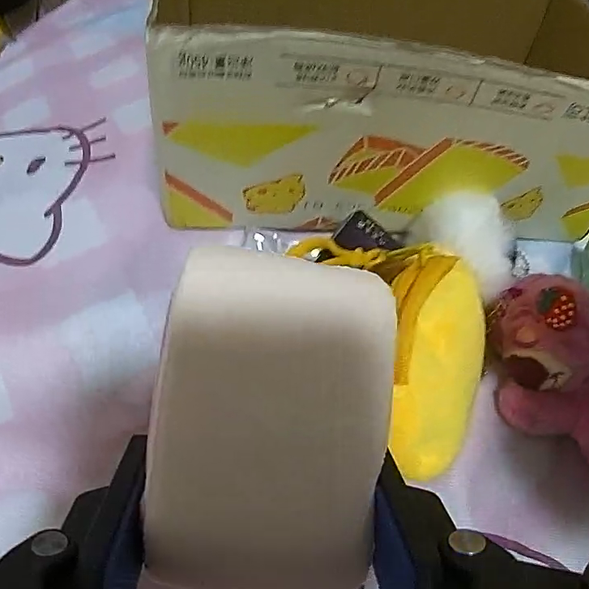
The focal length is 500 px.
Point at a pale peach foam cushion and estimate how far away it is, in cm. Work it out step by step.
Location: (271, 416)
Edge pixels: (151, 410), (387, 439)
Size in the image = √((387 − 151)² + (439 − 410)²) = 238 px
Real size ≈ 4.7 cm
Depth = focal length × real size / size in the image = 500 × 4.7 / 238 = 9.9 cm
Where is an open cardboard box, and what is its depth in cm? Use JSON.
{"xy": [385, 148], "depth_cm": 19.2}
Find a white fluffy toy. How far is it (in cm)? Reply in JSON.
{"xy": [466, 221], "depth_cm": 20.0}
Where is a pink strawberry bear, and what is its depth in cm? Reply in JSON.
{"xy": [555, 359], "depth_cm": 17.8}
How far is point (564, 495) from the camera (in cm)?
18.3
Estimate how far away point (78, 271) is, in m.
0.227
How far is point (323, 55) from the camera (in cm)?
15.1
